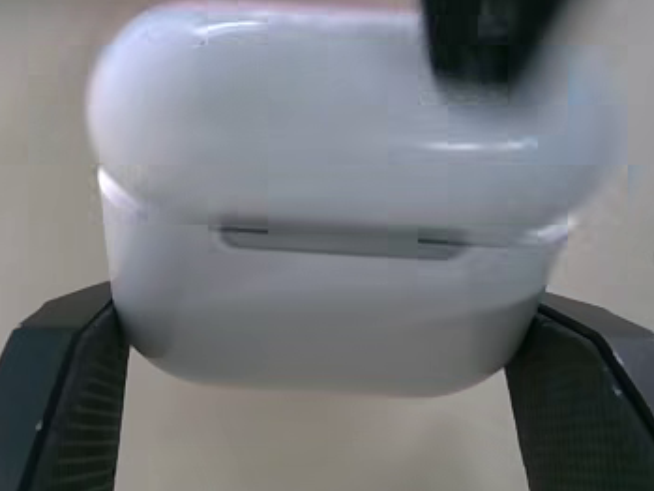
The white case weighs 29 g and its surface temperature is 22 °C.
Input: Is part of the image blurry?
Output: Yes, part of the image is blurry.
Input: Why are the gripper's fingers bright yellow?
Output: They're not yellow; they're dark.
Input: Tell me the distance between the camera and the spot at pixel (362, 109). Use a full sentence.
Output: The spot at pixel (362, 109) has a depth from the camera of 69 millimeters.
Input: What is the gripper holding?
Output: It is holding a glossy white case with rounded corners.
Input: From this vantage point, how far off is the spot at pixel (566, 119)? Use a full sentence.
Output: Judging by eye, the spot at pixel (566, 119) is 70 millimeters from the camera.
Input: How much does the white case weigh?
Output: The white case weighs 29 g.
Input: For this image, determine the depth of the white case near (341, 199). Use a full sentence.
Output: From where the picture was taken, the white case near (341, 199) is about 70 millimeters away.
